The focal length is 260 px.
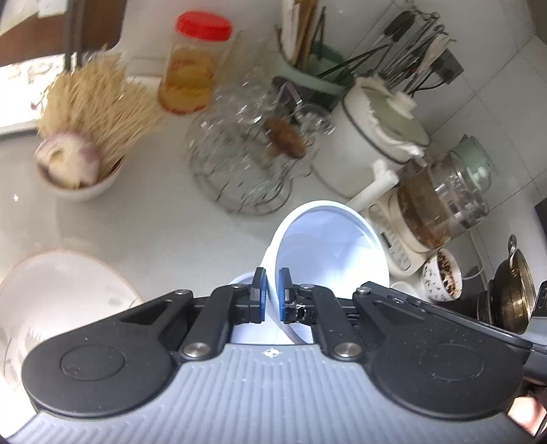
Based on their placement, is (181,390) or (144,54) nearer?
(181,390)

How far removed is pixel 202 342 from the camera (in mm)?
63

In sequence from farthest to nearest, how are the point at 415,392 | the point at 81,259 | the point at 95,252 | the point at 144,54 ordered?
the point at 144,54
the point at 95,252
the point at 81,259
the point at 415,392

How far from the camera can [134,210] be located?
11.20 inches

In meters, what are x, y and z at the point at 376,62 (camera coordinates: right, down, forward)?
(0.227, -0.333, 0.458)

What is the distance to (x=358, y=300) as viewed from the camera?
93mm

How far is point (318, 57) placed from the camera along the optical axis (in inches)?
16.15

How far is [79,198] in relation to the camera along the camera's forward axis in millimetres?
218

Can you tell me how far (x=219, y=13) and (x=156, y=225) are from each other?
1.166 ft

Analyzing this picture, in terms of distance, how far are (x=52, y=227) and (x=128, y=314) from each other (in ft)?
0.850

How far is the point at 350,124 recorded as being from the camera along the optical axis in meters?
0.387

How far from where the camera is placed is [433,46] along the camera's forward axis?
343mm

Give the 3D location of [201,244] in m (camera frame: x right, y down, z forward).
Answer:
(-0.088, 0.037, 0.309)

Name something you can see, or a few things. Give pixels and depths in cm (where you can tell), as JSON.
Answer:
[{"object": "pale blue-white bowl", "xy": [328, 246], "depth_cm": 21.7}, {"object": "red-lidded jar", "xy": [195, 68], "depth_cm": 34.4}, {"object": "white electric pot", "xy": [376, 137], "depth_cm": 36.5}, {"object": "metal pot", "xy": [513, 294]}, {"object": "large white plate", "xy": [58, 297]}]

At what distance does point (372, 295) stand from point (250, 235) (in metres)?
0.262

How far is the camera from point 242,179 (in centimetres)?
29.6

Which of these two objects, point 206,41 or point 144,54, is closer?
point 206,41

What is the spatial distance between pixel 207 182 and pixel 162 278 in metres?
0.149
